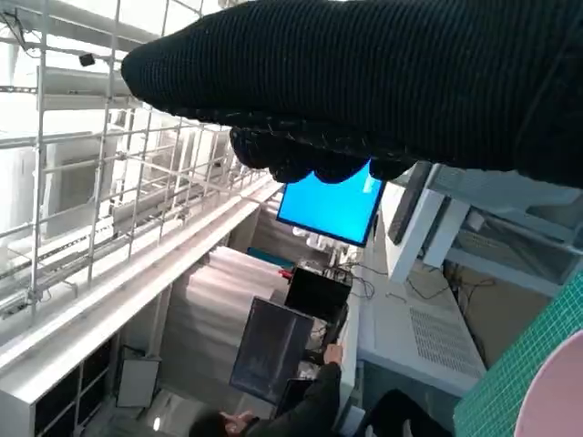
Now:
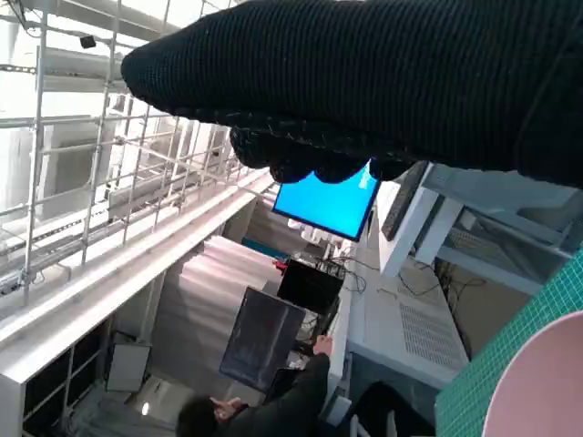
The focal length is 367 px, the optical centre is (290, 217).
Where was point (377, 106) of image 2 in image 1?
on the gripper
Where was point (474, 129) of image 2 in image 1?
on the gripper
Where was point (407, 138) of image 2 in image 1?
on the gripper
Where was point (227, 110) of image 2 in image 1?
on the gripper
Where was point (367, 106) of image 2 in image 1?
on the gripper
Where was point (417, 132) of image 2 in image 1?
on the gripper
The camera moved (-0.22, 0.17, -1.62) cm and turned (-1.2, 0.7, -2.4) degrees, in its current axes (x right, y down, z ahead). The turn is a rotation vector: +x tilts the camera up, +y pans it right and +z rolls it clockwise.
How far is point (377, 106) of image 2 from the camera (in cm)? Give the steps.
In image 1: it moves with the camera, so can't triangulate
Depth ≈ 6.2 cm
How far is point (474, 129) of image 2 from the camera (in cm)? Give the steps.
In image 1: it moves with the camera, so can't triangulate
Depth ≈ 5.8 cm
